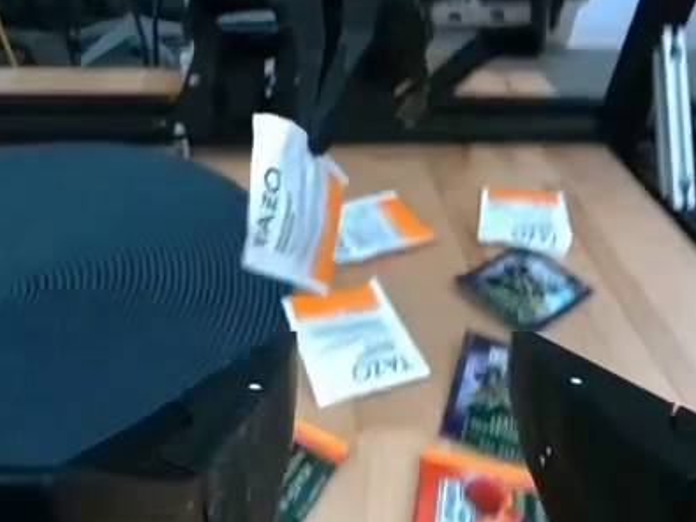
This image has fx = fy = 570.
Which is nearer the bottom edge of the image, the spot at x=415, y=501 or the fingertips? the spot at x=415, y=501
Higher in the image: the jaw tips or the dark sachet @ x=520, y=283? the dark sachet @ x=520, y=283
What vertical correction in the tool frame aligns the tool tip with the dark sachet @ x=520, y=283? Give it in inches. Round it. down by 4
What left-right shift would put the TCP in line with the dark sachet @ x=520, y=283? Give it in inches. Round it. right by 4
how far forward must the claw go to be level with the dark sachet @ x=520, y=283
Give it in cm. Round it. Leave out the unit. 26
